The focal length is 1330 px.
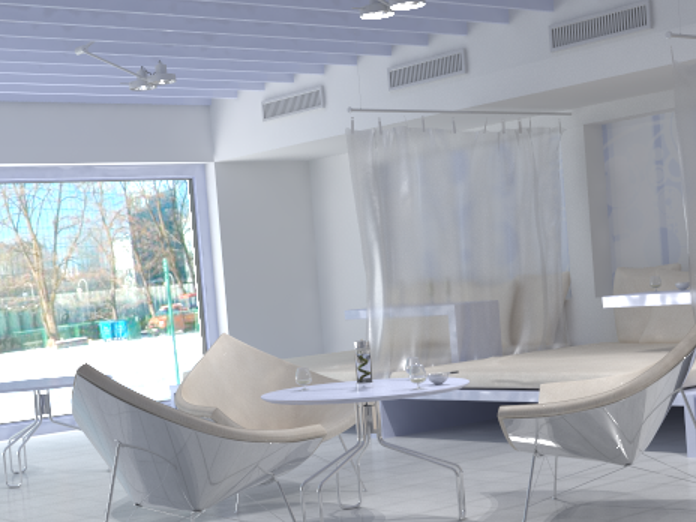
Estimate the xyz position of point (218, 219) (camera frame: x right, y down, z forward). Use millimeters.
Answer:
(-1054, -333, 10779)

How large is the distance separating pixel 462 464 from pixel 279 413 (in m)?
1.01

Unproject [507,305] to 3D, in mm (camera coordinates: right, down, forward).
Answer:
(1036, 293, 8786)

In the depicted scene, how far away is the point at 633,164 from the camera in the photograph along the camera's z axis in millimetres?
9233

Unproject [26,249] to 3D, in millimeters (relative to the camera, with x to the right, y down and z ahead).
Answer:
(-2829, -103, 11556)

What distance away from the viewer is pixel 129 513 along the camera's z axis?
231 inches

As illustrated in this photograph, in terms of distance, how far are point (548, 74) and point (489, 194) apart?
0.92 m

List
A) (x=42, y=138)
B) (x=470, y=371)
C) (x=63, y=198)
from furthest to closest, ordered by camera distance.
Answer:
(x=63, y=198) → (x=42, y=138) → (x=470, y=371)

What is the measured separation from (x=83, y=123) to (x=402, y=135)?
2.92 meters

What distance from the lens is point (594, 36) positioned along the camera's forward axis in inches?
312

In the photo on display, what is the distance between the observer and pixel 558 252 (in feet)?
30.1

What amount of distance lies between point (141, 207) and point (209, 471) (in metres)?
8.17

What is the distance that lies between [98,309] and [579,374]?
20.3ft

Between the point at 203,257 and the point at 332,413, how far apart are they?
485 cm

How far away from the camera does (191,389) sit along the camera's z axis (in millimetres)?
6101

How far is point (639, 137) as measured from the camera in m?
9.19

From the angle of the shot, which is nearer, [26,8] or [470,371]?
[26,8]

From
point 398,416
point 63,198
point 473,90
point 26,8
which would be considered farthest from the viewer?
point 63,198

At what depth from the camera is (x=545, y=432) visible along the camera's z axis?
15.8 feet

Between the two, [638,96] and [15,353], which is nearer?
[638,96]

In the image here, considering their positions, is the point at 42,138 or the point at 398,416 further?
the point at 42,138

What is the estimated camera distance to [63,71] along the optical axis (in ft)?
28.5

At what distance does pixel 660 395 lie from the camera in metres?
4.81
